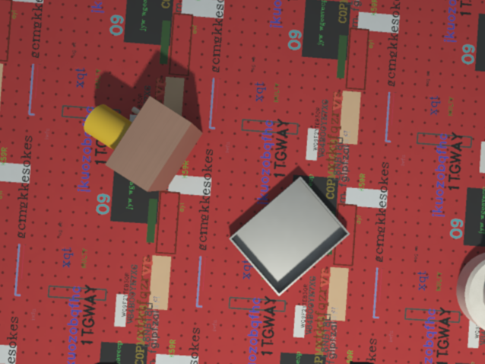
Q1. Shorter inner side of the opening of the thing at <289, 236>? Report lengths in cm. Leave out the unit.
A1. 8

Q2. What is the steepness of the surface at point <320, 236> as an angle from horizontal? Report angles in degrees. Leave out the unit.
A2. 0

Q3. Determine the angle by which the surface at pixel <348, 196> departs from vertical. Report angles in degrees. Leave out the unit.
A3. 90

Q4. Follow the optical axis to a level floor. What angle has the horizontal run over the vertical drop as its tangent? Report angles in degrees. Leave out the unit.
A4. 2

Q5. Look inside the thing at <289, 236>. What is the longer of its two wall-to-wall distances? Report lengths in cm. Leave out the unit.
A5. 10

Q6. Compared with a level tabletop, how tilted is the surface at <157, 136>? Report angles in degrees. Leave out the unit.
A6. 0

